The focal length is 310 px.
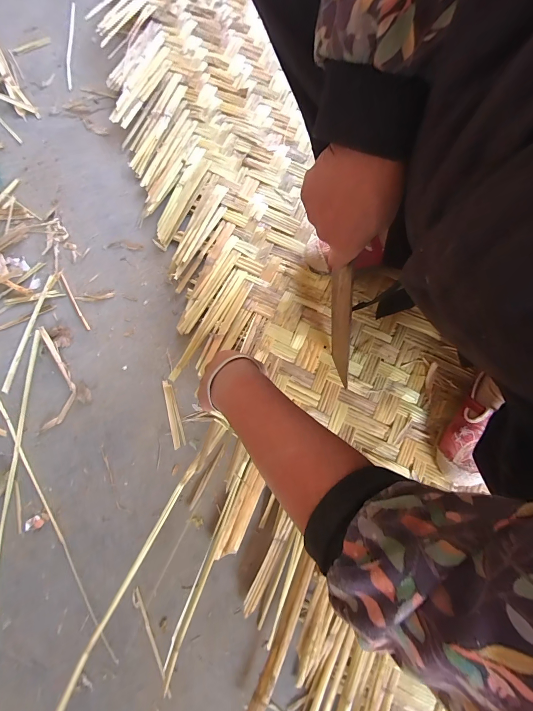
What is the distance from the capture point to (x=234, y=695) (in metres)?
0.416

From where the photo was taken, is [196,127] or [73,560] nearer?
[73,560]

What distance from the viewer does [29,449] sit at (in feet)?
1.552

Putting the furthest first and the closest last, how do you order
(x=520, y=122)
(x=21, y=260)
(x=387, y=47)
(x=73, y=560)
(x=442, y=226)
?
1. (x=21, y=260)
2. (x=73, y=560)
3. (x=387, y=47)
4. (x=442, y=226)
5. (x=520, y=122)

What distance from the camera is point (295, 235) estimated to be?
53.7cm

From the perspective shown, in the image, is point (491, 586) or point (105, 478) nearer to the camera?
point (491, 586)

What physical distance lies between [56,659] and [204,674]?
0.205 m

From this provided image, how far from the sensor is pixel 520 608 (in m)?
0.112

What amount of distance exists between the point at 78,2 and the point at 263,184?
0.560 metres

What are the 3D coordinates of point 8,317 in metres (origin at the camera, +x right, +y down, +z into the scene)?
(-0.428, -0.063, 0.514)

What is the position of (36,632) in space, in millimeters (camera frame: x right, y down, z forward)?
(-317, 382, 425)

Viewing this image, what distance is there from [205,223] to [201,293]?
123mm

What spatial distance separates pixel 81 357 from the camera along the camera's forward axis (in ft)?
1.645

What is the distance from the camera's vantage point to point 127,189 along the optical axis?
1.857ft

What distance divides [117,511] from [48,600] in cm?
14.4

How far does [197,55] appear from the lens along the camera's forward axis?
603 mm

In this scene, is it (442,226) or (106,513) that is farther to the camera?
(106,513)

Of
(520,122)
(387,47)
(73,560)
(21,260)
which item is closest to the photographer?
(520,122)

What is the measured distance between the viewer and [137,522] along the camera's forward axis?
45.5 centimetres

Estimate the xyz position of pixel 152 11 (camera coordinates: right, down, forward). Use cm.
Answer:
(-22.7, -68.4, 62.0)

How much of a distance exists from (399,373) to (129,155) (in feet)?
2.005

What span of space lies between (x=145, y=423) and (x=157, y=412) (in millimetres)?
24

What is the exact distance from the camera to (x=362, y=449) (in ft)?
1.540
